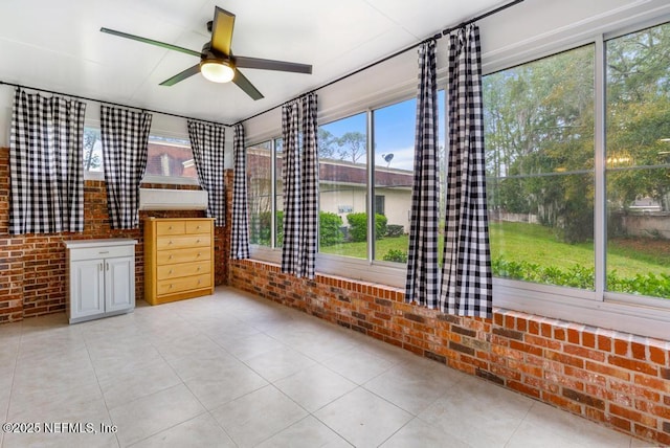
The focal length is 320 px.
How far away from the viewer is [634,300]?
190cm

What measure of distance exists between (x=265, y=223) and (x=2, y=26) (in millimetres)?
3251

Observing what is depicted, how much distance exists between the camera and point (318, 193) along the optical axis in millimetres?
3748

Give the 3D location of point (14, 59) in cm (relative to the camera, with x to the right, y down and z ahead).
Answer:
(-300, -154, 296)

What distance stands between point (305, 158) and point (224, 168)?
2.13 metres

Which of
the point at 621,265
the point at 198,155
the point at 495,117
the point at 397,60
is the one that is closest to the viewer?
the point at 621,265

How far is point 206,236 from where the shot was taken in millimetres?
4625

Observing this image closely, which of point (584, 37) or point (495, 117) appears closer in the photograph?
point (584, 37)

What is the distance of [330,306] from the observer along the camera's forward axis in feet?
11.4

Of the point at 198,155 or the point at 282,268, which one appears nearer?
the point at 282,268

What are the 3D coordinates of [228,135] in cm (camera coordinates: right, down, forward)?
(-176, -147, 525)

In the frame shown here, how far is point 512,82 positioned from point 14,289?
18.0 feet

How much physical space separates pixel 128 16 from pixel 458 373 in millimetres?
3637

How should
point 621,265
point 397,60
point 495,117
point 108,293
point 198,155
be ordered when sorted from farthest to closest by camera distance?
point 198,155 > point 108,293 > point 397,60 > point 495,117 > point 621,265

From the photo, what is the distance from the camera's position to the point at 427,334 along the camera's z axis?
2666 millimetres

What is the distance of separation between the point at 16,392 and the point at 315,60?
11.5 feet

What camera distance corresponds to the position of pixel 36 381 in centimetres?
231

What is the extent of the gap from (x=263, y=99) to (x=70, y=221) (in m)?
2.78

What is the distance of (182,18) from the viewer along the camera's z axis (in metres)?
2.33

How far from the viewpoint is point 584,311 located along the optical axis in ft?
6.68

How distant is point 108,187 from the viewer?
4.11 meters

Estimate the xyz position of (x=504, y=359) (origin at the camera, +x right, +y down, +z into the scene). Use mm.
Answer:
(1203, 965, 2250)

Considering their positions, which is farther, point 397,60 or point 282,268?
point 282,268
